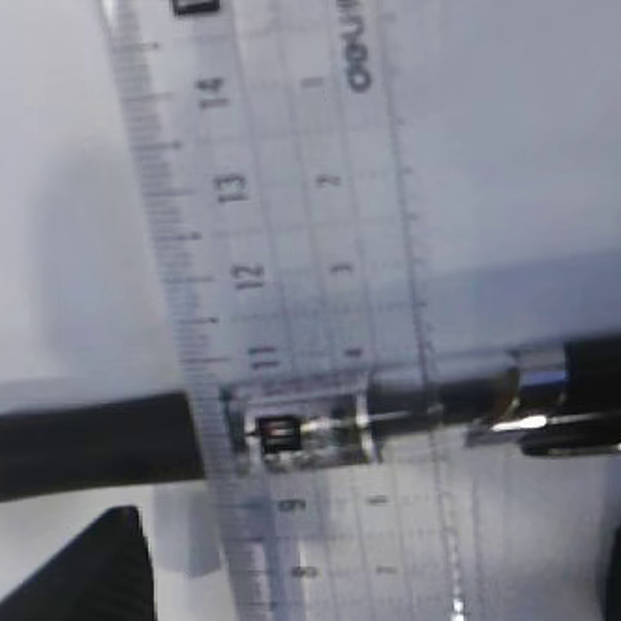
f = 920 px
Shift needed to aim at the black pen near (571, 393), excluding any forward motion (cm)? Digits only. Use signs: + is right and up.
+2.2, +2.3

